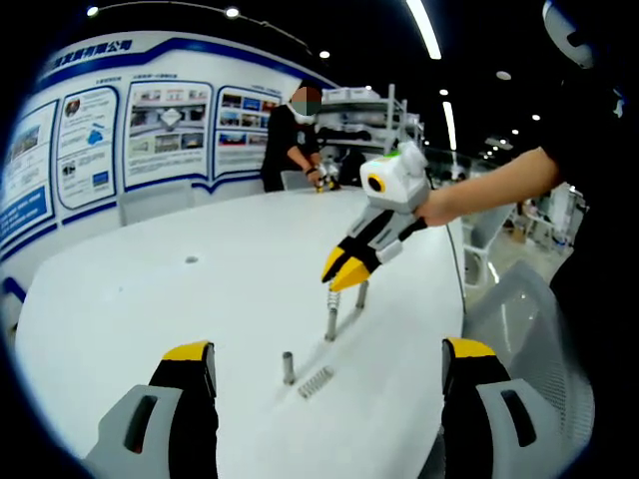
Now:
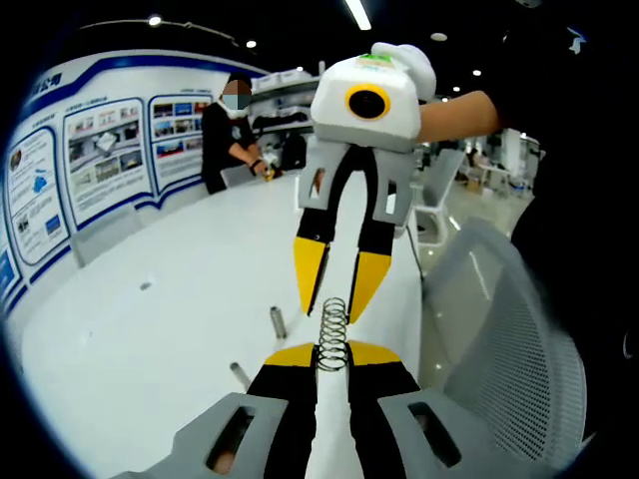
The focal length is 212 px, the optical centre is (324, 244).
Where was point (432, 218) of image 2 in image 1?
[476, 259]
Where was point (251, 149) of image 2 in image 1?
[313, 157]
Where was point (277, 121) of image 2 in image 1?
[341, 135]
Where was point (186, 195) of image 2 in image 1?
[240, 186]
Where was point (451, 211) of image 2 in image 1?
[492, 256]
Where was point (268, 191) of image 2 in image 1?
[322, 202]
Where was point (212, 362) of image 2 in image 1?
[248, 348]
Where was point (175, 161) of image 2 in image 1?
[235, 152]
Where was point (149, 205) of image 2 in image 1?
[201, 187]
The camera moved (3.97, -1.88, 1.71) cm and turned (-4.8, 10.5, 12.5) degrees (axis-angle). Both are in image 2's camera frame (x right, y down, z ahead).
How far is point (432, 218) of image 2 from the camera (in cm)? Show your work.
Match in image 1: (476, 259)
Lens distortion: too large to triangulate
Estimated depth ≈ 121.7 cm
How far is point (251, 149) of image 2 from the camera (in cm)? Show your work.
Match in image 1: (313, 157)
Lens distortion: too large to triangulate
Estimated depth ≈ 143.5 cm
